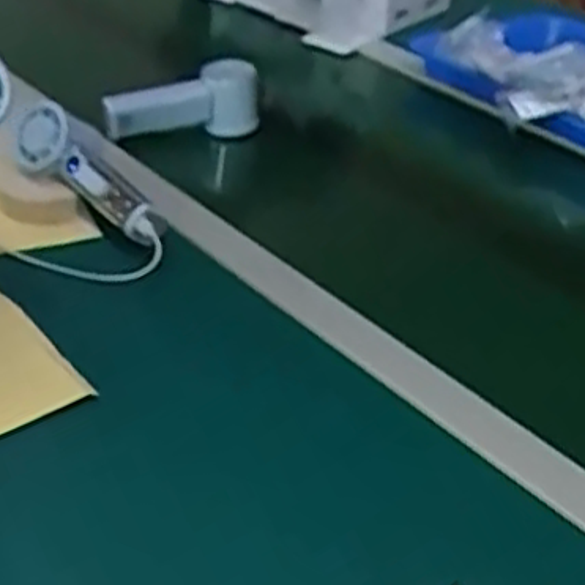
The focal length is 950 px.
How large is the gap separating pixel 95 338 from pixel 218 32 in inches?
30.16

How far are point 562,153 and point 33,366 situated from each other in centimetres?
59.2

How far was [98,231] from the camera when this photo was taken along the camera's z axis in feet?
2.55

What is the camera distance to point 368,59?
4.020 feet

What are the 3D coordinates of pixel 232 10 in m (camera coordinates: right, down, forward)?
(-0.083, -0.378, 1.332)

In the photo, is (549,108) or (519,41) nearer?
(549,108)

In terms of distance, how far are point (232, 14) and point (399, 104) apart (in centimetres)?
27.7

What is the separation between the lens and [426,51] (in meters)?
1.11

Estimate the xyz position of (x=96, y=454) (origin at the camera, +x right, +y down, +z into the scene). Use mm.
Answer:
(-140, 116, 669)

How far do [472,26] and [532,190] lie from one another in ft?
0.75

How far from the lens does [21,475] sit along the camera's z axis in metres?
0.64

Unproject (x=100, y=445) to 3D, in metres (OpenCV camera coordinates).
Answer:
(-0.139, 0.110, 0.672)

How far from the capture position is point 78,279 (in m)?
0.74

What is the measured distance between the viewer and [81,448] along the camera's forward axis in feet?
2.18

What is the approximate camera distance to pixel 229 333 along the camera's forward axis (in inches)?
27.39

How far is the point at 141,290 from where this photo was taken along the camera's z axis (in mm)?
720

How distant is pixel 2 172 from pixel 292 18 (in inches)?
23.75

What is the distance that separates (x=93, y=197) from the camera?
77.0cm

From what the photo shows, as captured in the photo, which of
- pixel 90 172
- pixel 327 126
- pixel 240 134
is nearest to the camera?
pixel 90 172

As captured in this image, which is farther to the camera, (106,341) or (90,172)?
(90,172)

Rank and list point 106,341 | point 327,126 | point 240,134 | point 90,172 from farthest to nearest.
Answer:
point 327,126, point 240,134, point 90,172, point 106,341

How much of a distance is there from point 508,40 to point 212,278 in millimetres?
631

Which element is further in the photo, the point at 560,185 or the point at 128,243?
the point at 560,185
